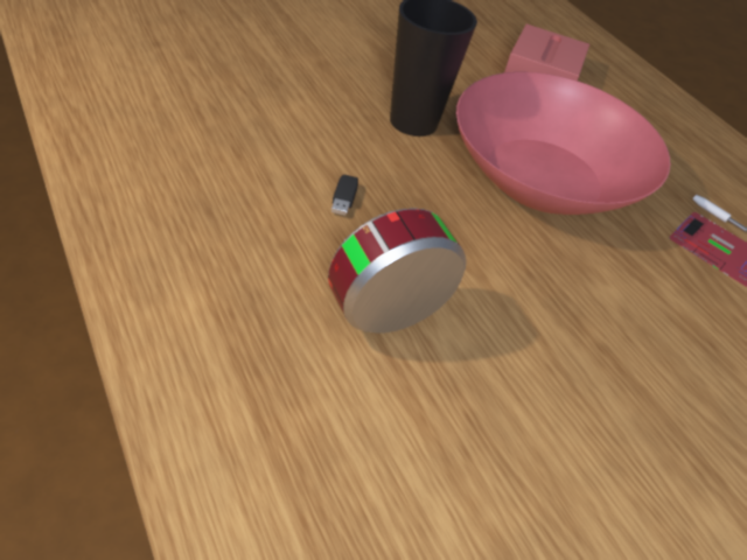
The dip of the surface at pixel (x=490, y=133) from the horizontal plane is 43 degrees.
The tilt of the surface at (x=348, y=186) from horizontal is 1 degree.
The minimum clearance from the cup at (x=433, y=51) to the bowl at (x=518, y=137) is 0.4 inches.
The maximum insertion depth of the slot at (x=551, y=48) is 0.2 inches.
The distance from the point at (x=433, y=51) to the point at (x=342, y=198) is 5.5 inches.
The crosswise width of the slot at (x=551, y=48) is 0.5 inches.
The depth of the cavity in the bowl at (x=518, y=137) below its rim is 1.8 inches.
